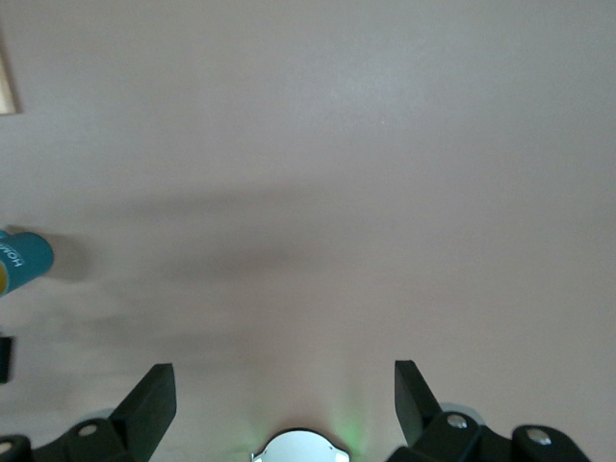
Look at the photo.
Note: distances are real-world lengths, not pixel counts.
- direct distance pixel (363, 160)–pixel (390, 206): 3.3 in
- camera range to pixel (469, 210): 22.9 in
- sensor-to-pixel (252, 84) distance: 21.1 in
